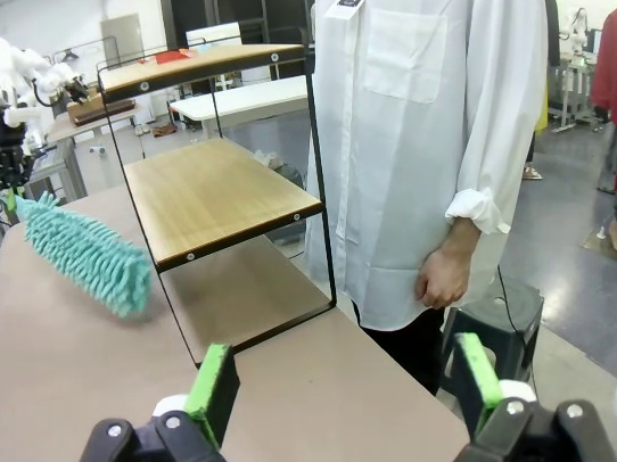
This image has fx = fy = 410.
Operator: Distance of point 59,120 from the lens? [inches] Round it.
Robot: Roughly 97 in.
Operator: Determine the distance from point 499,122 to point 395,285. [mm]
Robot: Roughly 331 mm.
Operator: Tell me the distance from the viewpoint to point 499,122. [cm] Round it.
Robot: Roughly 51 cm.
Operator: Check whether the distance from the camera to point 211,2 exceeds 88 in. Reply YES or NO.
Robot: YES.
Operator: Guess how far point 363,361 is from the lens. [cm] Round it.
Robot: Roughly 47 cm.
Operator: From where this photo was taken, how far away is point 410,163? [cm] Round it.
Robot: Roughly 60 cm.
